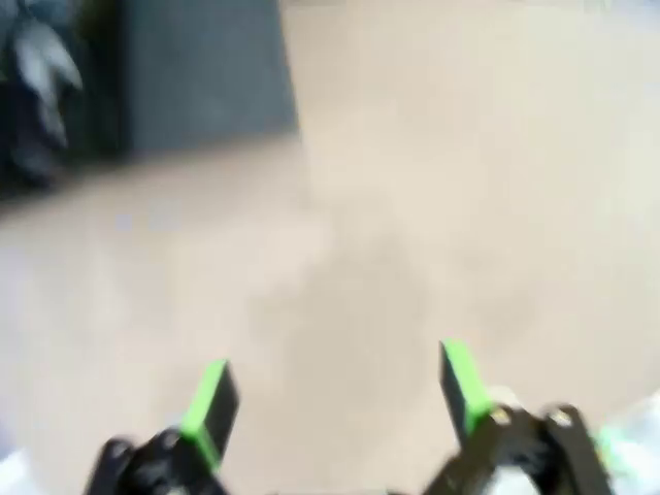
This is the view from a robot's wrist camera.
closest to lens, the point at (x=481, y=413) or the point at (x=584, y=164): the point at (x=481, y=413)
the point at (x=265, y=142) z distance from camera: 33.1 cm
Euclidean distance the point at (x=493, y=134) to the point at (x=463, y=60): 8.4 cm
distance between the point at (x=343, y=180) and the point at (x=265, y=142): 8.1 cm
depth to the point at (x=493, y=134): 33.6 cm
